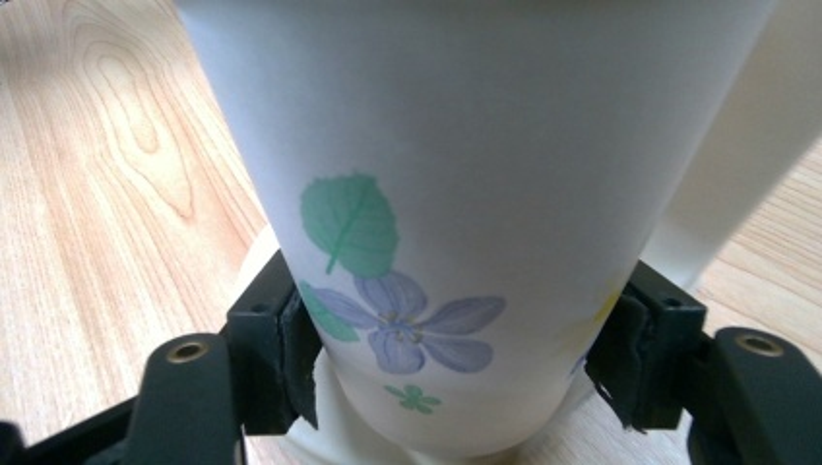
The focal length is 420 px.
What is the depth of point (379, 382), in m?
0.07
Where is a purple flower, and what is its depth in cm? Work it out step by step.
Position in the image: (406, 338)
Edge pixels: (325, 306), (488, 346)
Size in pixels = sqrt((488 - 325)^2 + (346 - 306)^2) = 168 px
Physical size: about 2.4 cm
Distance from the camera = focal length * physical size / size in pixels = 420 * 2.4 / 168 = 6.0 cm
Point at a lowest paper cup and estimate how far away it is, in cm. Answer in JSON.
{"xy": [470, 132], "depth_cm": 3.6}
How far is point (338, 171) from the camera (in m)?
0.04
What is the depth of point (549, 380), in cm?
7.0
